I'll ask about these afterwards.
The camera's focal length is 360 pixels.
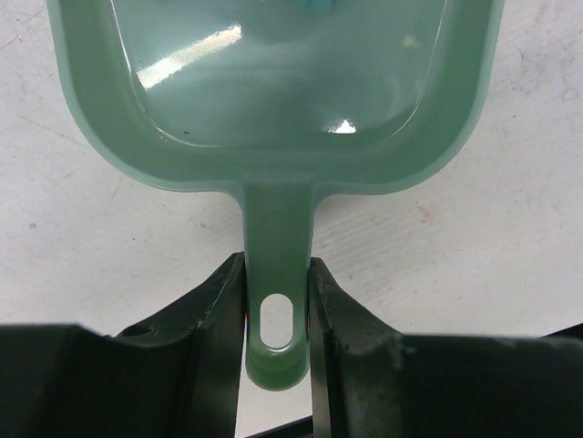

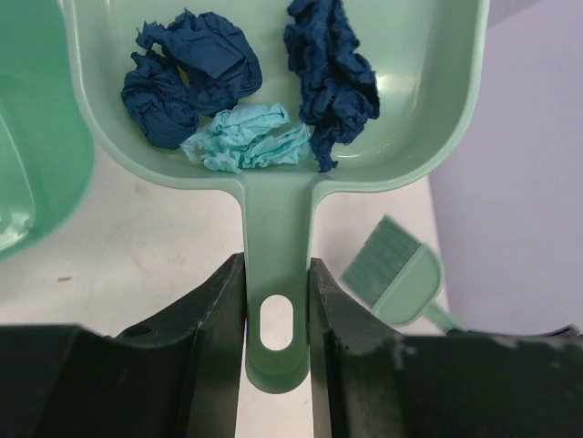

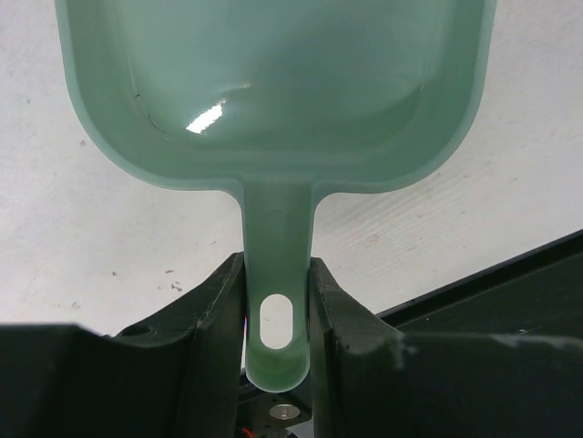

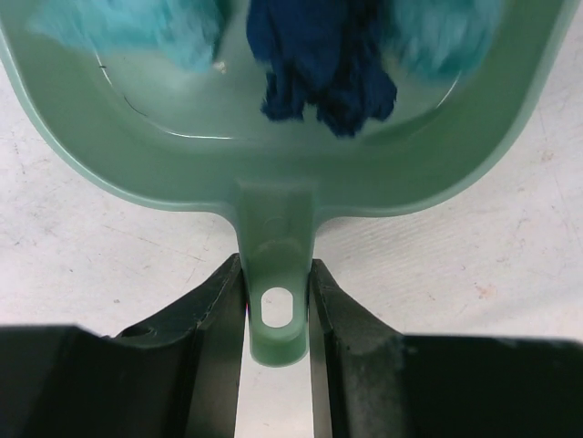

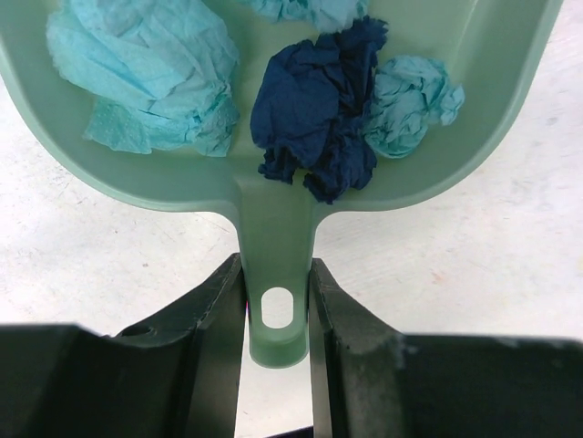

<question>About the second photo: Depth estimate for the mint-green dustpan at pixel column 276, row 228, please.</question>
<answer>13.0 cm</answer>
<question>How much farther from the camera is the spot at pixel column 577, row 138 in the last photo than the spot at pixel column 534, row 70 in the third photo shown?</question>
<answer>3.5 cm</answer>
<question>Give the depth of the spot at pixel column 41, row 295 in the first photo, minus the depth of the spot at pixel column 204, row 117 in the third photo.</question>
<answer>3.7 cm</answer>
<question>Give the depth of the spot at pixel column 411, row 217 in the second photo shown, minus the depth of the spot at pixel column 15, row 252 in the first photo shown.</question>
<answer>56.0 cm</answer>
